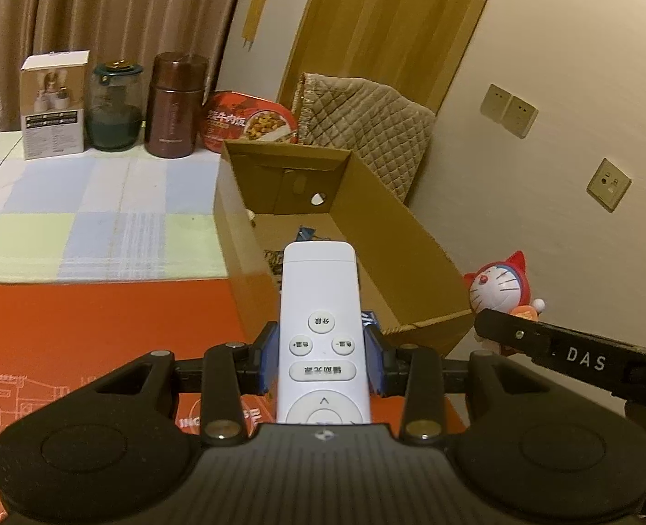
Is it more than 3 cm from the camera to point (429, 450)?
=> Yep
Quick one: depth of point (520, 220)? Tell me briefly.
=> Along the camera's viewing axis, point (520, 220) is 76.0 cm out.
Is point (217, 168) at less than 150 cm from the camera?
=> Yep
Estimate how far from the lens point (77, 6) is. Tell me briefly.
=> The distance between the lens and point (77, 6) is 79.5 cm.
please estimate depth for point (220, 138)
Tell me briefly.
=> Along the camera's viewing axis, point (220, 138) is 65.1 cm out.
